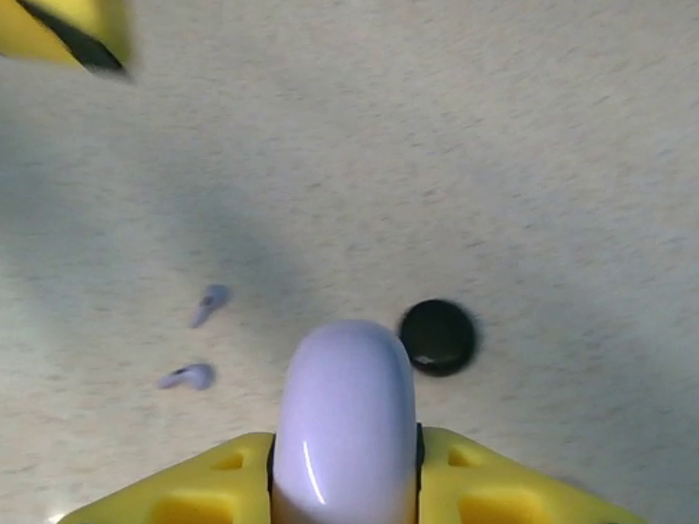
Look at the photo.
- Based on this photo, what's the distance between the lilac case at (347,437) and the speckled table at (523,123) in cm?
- 42.0 cm
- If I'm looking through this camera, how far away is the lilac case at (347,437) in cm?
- 7.4 cm
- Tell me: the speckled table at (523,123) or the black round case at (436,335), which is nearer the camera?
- the black round case
